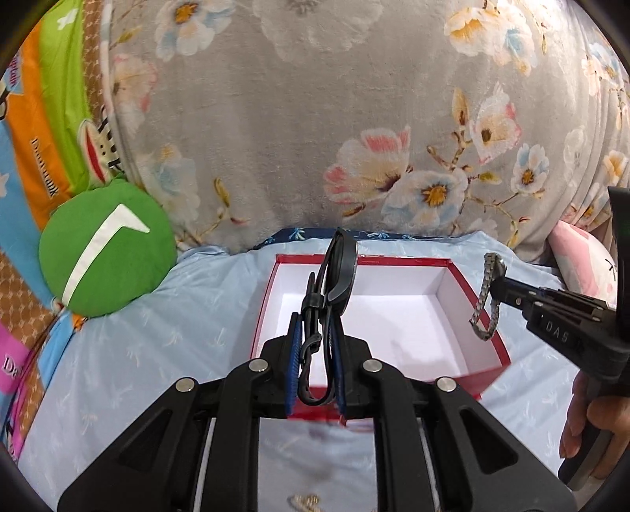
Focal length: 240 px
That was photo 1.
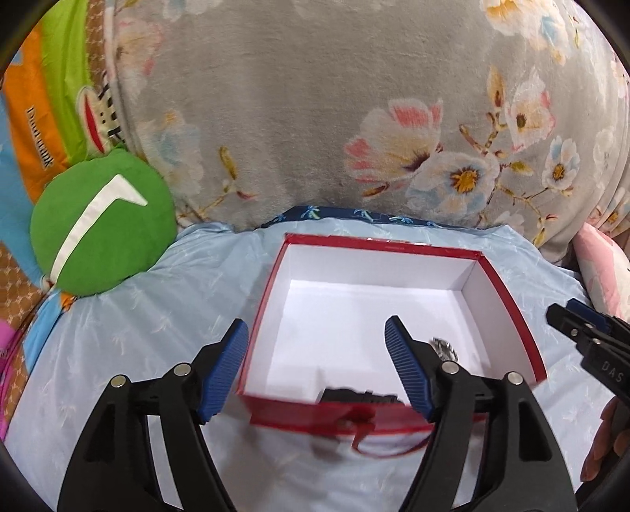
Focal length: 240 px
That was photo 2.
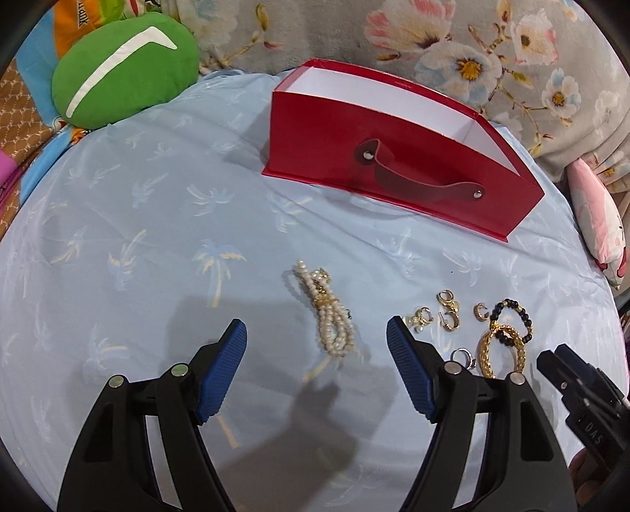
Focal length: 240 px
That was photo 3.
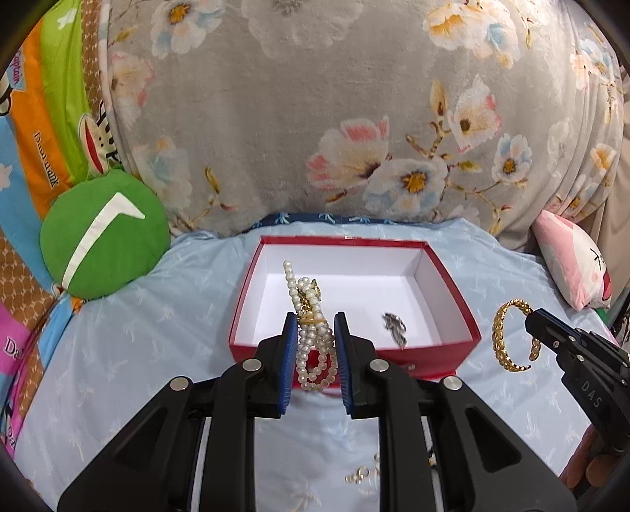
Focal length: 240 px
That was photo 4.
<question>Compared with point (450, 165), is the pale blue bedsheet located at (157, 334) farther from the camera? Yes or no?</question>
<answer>no</answer>
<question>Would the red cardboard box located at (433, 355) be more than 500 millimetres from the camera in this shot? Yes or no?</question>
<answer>no</answer>
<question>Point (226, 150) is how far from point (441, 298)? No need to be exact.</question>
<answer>511 millimetres</answer>
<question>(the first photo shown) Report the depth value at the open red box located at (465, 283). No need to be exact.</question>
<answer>358 millimetres</answer>
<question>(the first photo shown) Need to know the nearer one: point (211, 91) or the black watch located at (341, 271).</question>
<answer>the black watch located at (341, 271)</answer>
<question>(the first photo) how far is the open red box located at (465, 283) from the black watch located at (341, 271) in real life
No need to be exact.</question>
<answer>342 millimetres</answer>
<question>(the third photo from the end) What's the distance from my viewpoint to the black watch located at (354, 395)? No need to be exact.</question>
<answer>222 millimetres</answer>
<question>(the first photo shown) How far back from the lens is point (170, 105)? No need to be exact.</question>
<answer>342 millimetres</answer>
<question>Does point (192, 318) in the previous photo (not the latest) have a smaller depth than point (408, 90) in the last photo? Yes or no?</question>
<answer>yes</answer>
